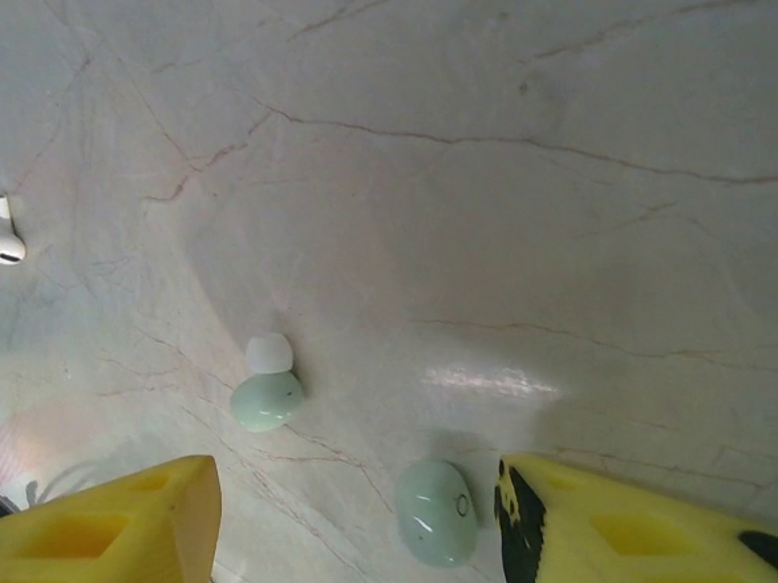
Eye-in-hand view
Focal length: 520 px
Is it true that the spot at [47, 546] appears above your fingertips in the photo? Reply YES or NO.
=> NO
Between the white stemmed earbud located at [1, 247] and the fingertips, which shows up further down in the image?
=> the fingertips
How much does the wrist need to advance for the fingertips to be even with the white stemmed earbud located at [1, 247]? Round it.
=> 15 cm
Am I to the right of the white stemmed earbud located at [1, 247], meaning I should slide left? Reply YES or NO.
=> YES
